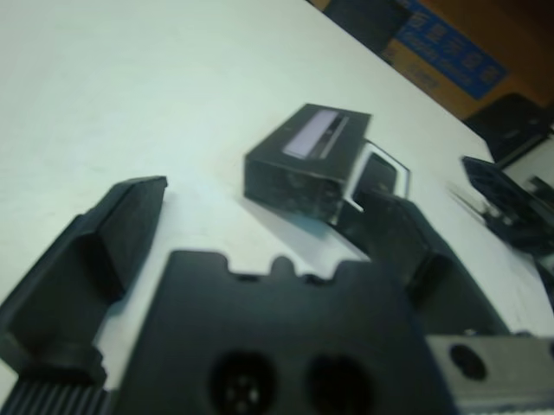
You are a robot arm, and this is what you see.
The estimated depth of point (16,102) from the camera is 0.118 m.
The range offset of point (479,241) beyond point (313,188) is 0.136 m.
Between point (142,50) and point (154,158), the one more in the foreground is point (154,158).
Point (259,53) has a depth from the camera of 0.298 m.
